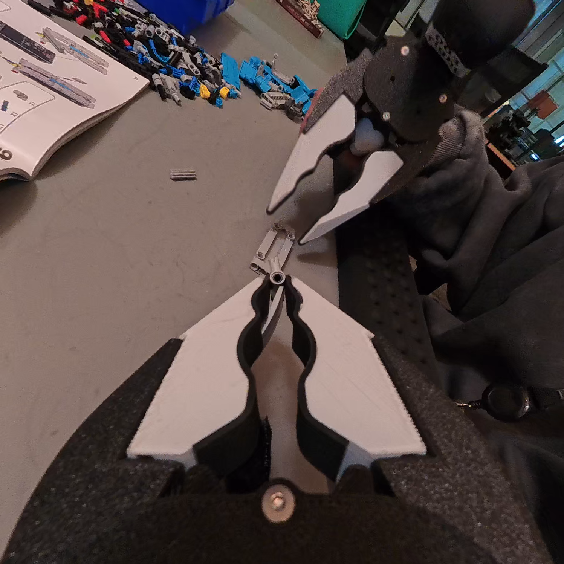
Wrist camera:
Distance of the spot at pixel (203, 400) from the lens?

2.8 in.

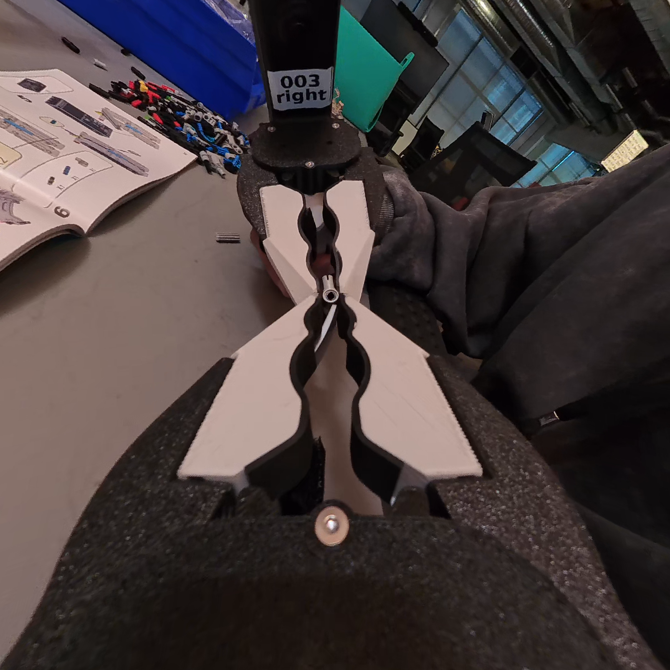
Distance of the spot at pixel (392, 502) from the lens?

2.9 in.

